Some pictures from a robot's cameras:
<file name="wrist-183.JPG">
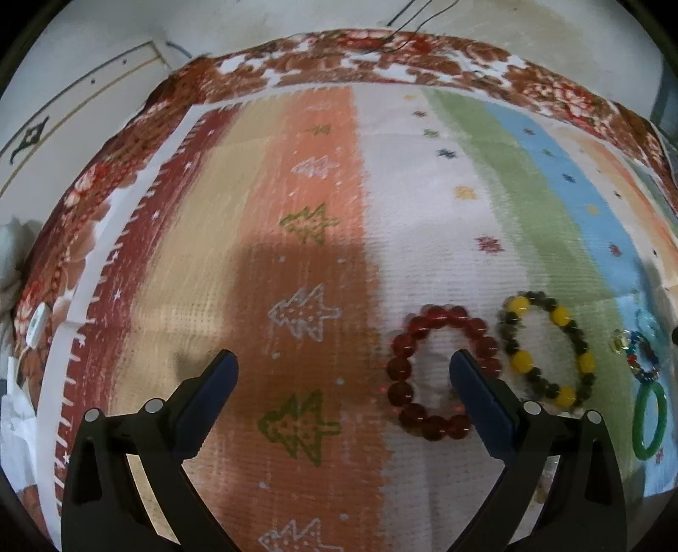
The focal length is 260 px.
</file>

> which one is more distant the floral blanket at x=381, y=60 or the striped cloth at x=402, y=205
Looking at the floral blanket at x=381, y=60 and the striped cloth at x=402, y=205, the one further back is the floral blanket.
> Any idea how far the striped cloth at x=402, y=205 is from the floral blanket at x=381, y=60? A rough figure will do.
The vector from the striped cloth at x=402, y=205 to the floral blanket at x=381, y=60 has a length of 0.52 metres.
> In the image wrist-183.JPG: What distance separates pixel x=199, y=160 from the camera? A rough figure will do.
Relative to the camera, pixel x=199, y=160 sits at a depth of 0.26 metres.
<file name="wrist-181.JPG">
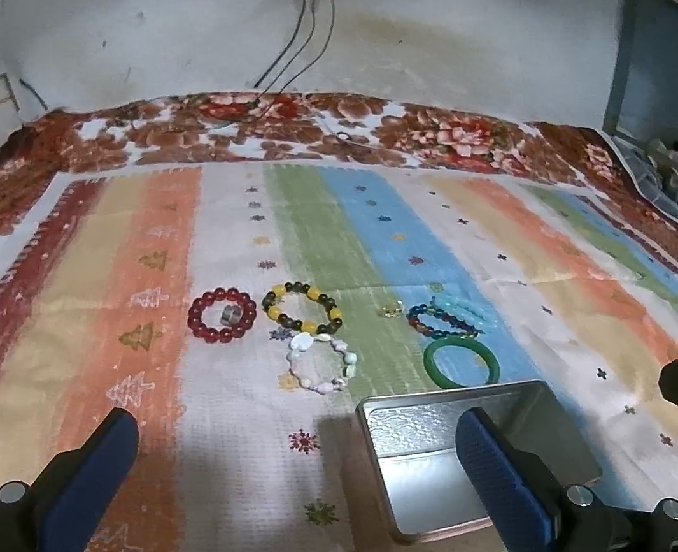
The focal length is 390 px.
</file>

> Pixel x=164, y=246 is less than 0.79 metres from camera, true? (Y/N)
Y.
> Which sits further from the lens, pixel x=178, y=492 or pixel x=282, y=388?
In this photo, of pixel x=282, y=388 and pixel x=178, y=492, the more distant one is pixel x=282, y=388.
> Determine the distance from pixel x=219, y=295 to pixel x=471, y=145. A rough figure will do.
distance from pixel x=219, y=295 to pixel x=471, y=145 is roughly 0.89 metres
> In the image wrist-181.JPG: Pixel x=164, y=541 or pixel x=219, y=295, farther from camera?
Out of pixel x=164, y=541 and pixel x=219, y=295, the one further from the camera is pixel x=219, y=295.
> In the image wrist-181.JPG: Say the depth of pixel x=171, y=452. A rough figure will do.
The camera is separated from pixel x=171, y=452 by 0.23 metres.
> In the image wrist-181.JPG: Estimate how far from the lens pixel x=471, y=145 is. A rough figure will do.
By my estimate, pixel x=471, y=145 is 1.01 metres from the camera.
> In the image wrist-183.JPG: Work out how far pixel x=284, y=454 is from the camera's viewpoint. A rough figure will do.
The camera sees pixel x=284, y=454 at a depth of 0.11 metres.
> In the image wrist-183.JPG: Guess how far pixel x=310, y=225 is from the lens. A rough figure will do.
The camera sees pixel x=310, y=225 at a depth of 0.19 metres.
